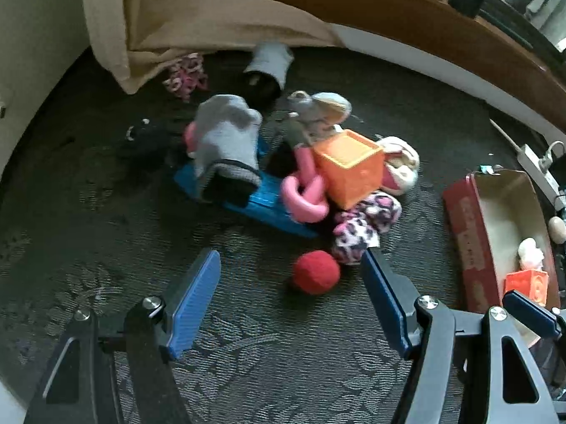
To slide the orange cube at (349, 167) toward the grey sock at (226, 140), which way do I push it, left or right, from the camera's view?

left

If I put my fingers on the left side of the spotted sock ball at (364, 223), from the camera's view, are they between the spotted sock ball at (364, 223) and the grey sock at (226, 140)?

yes

